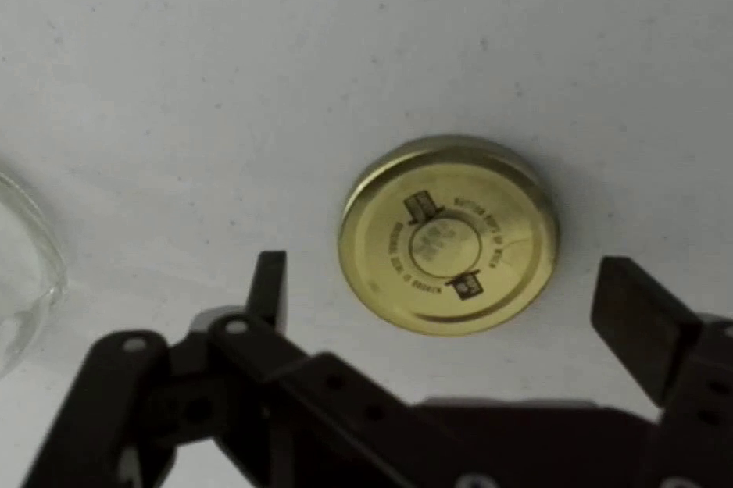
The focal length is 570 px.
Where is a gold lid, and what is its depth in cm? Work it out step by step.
Location: (448, 233)
Endpoints: (339, 236), (557, 236)
Size in pixels = 557 − 339 = 218 px
Physical size ≈ 6.7 cm
Distance from the camera = focal length × physical size ÷ size in pixels = 570 × 6.7 ÷ 218 = 17.5 cm
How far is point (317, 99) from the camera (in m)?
0.170
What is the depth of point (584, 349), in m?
0.201
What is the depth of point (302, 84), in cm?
16.8
